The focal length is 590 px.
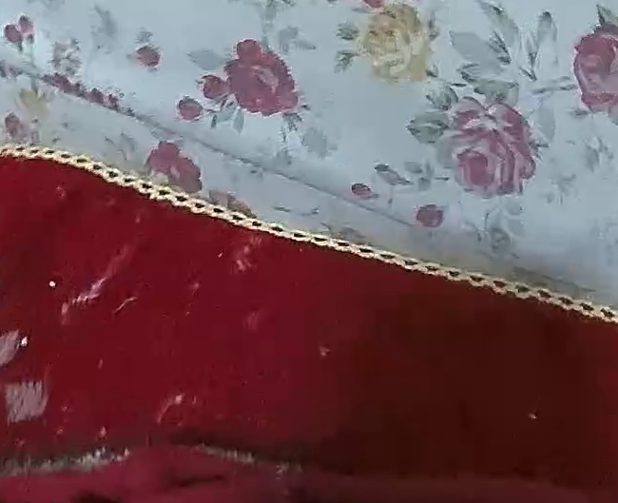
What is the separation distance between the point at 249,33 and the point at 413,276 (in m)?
0.10

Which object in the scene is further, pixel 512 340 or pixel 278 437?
pixel 512 340

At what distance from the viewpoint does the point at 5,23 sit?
200 millimetres

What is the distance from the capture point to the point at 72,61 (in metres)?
0.20

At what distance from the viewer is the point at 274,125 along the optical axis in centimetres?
19.3

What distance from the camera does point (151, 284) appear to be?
0.611 feet

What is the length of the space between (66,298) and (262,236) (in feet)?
0.23

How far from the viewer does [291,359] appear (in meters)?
0.17

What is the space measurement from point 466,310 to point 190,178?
0.11 meters

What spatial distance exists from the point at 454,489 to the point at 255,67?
0.456 ft

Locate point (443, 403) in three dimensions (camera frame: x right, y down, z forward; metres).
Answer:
(0.039, 0.042, 0.160)

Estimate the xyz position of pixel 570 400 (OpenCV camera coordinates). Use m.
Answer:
(0.081, 0.041, 0.161)

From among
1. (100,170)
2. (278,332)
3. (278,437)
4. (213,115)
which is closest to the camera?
(278,437)

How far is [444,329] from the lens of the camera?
180 mm

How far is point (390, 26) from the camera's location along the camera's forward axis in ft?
0.55

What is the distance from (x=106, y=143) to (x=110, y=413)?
0.376ft

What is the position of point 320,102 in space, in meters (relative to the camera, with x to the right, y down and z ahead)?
(0.005, -0.048, 0.184)

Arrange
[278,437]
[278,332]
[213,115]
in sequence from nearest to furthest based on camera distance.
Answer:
[278,437]
[278,332]
[213,115]

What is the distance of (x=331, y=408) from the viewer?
0.16 m

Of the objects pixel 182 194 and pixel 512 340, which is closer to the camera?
pixel 512 340

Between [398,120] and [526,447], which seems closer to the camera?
[526,447]

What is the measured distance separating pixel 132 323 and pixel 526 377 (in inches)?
4.82

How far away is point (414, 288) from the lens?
0.19 metres
